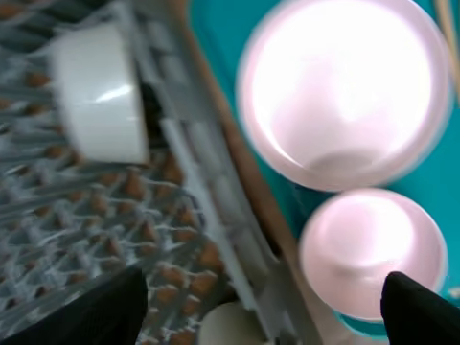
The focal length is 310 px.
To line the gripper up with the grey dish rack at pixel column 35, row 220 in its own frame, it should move 273 millimeters to the left and 141 millimeters down.
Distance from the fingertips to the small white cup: 181 millimeters.
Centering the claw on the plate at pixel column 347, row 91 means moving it 79 millimeters to the right and 12 millimeters up.
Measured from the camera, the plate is 297 millimeters away.
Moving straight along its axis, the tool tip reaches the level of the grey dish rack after 234 millimeters.
